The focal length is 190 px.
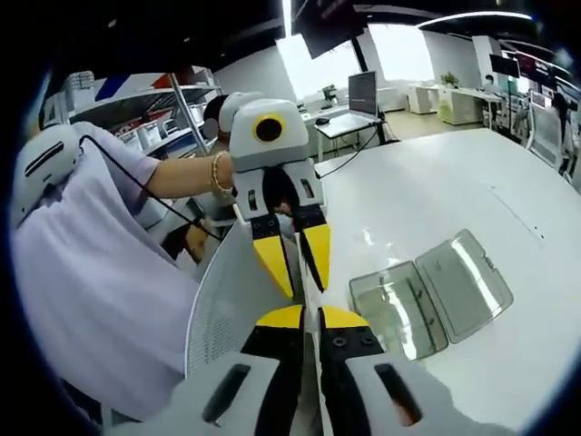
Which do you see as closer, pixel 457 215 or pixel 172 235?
pixel 457 215

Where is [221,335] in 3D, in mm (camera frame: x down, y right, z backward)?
(160, -116, -214)

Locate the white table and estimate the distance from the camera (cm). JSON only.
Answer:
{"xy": [436, 200], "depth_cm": 42.4}

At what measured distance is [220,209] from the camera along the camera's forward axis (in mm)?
1063

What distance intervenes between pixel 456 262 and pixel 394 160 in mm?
517

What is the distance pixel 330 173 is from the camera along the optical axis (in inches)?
27.78

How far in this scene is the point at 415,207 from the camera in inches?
17.06

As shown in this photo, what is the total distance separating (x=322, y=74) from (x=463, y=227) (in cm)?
445.8

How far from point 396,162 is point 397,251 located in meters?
0.421

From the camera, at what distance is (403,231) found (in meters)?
0.392

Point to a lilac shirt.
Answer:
(82, 272)

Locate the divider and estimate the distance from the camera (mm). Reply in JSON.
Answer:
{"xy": [227, 309], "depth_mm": 253}

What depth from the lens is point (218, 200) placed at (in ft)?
3.271

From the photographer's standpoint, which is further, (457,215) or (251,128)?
(457,215)

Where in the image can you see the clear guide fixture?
(427,300)

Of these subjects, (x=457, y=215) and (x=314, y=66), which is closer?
(x=457, y=215)

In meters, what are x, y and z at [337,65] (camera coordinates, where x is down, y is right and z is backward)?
(-3.473, 0.718, -3.180)

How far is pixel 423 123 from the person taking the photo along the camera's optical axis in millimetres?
2942

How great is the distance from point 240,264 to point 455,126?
4177 mm

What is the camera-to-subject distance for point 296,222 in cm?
15.6

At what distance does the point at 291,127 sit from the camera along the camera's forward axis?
0.505 ft
